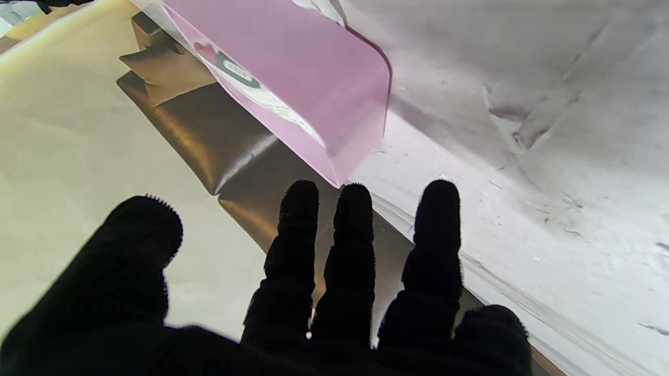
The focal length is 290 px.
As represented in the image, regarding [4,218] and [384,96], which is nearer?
[384,96]

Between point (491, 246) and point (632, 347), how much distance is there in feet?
0.378

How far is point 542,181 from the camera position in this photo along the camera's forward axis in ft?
0.487

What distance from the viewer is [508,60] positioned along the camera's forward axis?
0.371 ft

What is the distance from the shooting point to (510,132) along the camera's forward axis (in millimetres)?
140

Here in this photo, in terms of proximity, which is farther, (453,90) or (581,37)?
(453,90)

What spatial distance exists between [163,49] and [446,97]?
756 mm

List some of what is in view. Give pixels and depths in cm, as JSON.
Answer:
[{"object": "pink wall", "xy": [314, 78], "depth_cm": 15.6}]

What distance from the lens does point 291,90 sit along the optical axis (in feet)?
0.504

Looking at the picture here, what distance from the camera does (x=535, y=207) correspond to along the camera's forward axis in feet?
0.552

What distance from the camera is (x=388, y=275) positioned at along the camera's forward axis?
0.463 meters

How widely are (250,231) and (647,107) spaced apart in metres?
0.487

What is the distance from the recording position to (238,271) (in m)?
0.480

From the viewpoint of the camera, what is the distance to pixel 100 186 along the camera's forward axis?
54.7cm

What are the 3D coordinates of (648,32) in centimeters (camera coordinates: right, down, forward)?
(8.8, -4.4, 7.6)

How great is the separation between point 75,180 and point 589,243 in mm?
760

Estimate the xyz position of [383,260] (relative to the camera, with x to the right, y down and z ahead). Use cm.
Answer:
(8.6, 11.1, 47.2)

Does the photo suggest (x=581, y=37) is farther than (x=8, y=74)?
No
